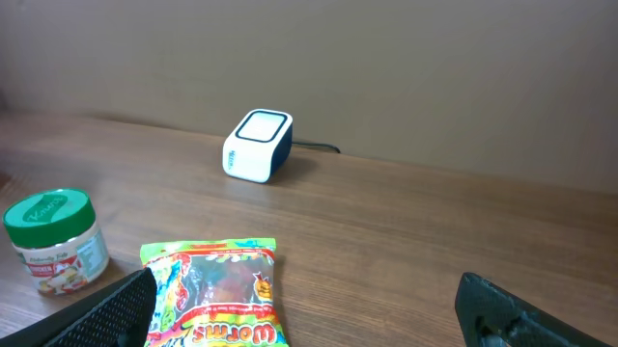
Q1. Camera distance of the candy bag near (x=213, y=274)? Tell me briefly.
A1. Roughly 11.3 inches.

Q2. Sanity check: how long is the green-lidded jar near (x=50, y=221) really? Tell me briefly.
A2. 3.9 inches end to end.

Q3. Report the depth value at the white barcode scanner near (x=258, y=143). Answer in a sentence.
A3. I'd say 19.8 inches.

